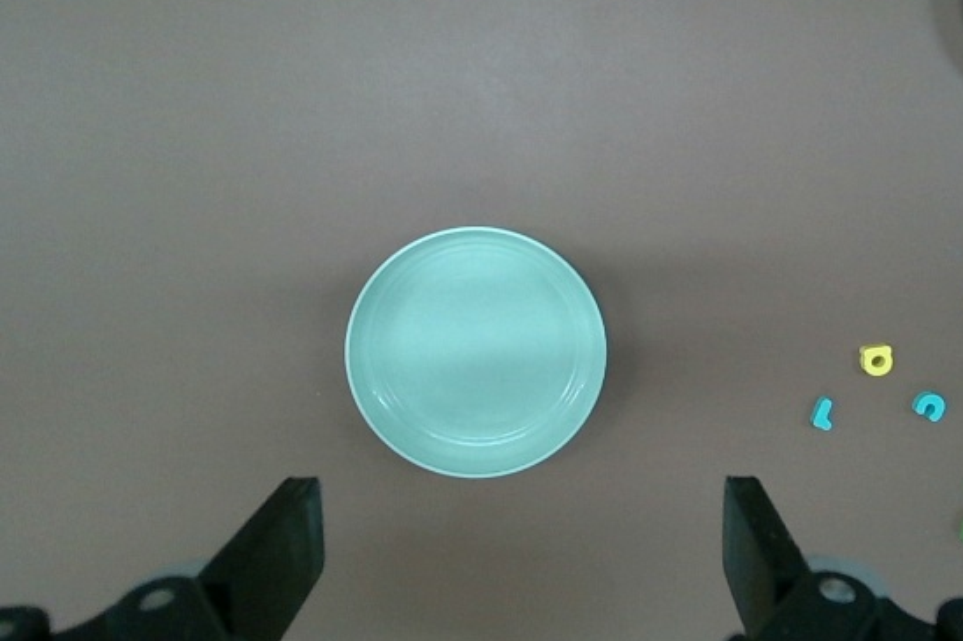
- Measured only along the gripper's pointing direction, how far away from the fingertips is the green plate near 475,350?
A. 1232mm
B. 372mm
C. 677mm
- B. 372mm
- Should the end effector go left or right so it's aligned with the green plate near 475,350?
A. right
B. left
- B. left
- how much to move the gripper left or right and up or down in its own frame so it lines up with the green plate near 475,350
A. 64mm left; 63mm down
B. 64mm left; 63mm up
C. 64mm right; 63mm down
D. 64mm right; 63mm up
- A. 64mm left; 63mm down
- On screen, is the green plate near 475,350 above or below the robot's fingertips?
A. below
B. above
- B. above
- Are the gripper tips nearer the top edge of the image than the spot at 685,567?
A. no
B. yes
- B. yes
